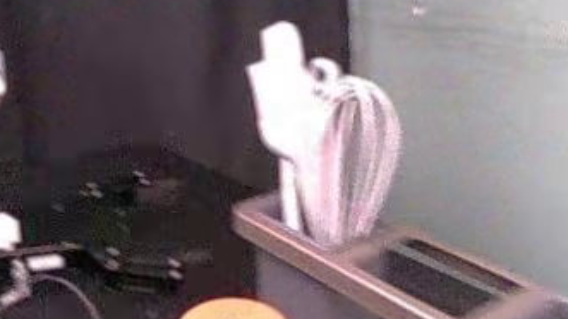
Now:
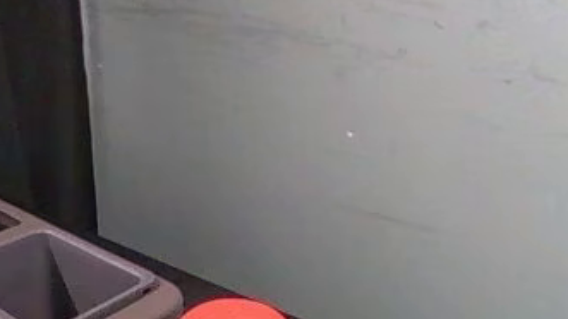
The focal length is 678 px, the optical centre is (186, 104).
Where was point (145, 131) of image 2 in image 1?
[414, 148]
